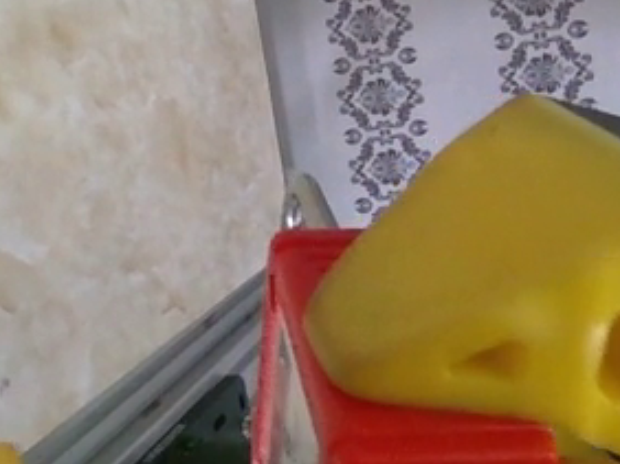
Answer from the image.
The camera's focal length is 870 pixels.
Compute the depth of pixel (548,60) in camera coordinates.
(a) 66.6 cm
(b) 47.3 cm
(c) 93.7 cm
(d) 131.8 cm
a
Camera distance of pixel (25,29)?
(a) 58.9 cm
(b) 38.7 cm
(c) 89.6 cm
b
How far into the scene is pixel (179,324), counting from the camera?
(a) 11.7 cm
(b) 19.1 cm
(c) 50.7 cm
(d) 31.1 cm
c
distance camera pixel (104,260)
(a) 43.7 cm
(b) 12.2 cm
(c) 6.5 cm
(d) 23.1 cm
a
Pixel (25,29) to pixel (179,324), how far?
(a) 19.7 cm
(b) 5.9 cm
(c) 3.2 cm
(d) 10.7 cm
a
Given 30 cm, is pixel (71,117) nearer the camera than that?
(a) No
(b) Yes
a
